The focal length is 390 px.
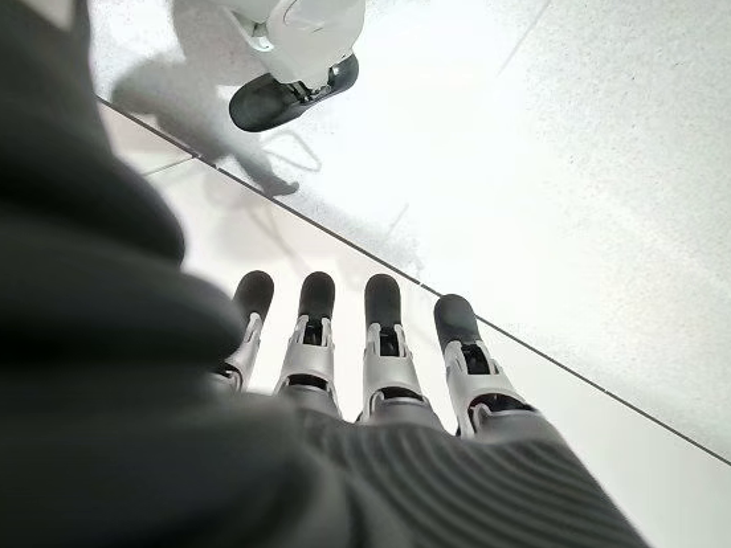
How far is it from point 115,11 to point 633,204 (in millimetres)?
831

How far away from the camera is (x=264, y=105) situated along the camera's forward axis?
545 millimetres

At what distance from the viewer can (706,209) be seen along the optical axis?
0.703 metres

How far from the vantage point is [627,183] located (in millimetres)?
682

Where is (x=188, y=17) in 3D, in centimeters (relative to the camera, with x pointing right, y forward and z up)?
(-24.2, 52.0, 35.3)

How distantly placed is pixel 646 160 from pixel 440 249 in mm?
331

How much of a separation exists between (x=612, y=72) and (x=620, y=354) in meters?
0.489

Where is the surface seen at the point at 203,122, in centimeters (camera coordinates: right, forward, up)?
(-24.5, 57.4, 23.0)

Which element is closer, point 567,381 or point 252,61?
point 252,61

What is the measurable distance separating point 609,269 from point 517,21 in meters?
0.426

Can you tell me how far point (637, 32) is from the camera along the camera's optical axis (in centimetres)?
59.8

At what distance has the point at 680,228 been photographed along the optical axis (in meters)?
0.713

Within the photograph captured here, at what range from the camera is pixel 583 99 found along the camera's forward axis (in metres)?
0.630

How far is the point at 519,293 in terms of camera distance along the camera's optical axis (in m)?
0.742

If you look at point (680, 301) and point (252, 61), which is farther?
point (680, 301)

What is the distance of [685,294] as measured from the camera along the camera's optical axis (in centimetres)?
75.9
